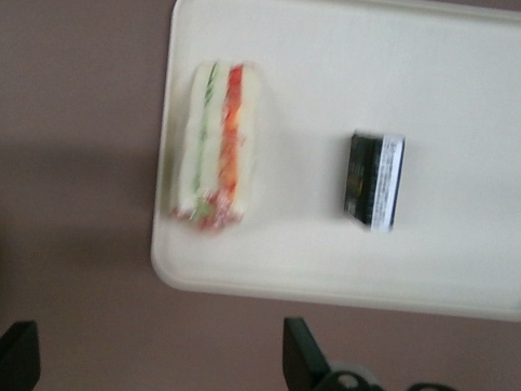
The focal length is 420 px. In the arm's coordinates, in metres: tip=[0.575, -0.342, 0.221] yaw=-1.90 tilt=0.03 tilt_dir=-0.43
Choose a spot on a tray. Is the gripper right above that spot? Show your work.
Tray: at (461, 78)
Spot straight below the gripper: (200, 209)
Error right in the picture: about 0.230 m
Error up in the picture: about 0.116 m
Picture right, in the arm's axes = (cos(yaw), sin(yaw)) = (cos(-1.90), sin(-1.90)) = (-0.323, -0.946)
Picture up, in the arm's axes = (-sin(yaw), cos(yaw)) = (0.946, -0.323)
Move = error right * picture right + error up * picture up = 0.230 * (-0.323, -0.946) + 0.116 * (0.946, -0.323) = (0.035, -0.255) m
Target = tip + move = (0.575, -0.342) + (0.035, -0.255) = (0.610, -0.597) m
Length of the move = sqrt(0.035^2 + (-0.255)^2) = 0.257 m
Lined up (within 0.02 m)? 0.257 >= 0.02, so no
